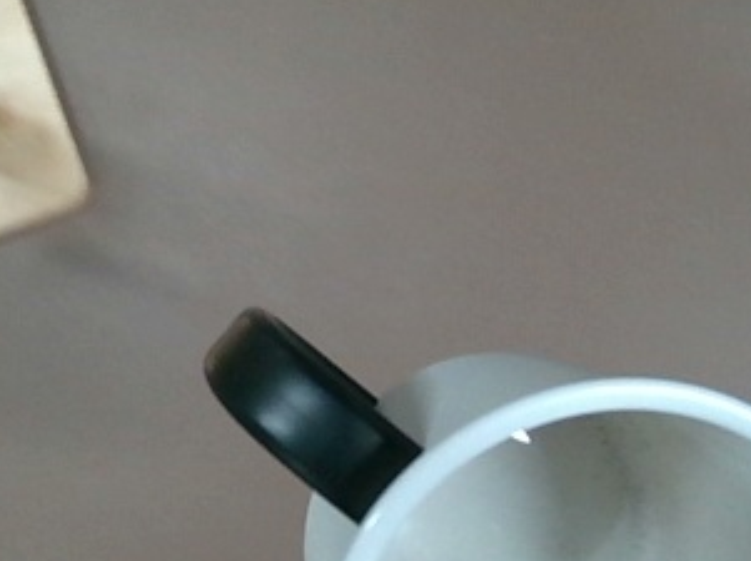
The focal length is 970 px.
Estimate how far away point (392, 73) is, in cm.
52.6
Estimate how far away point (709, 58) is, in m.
0.526
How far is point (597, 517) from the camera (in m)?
0.230
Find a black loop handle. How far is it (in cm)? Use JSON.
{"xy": [318, 420], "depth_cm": 15.4}
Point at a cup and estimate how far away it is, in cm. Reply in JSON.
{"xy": [627, 557], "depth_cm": 22.5}
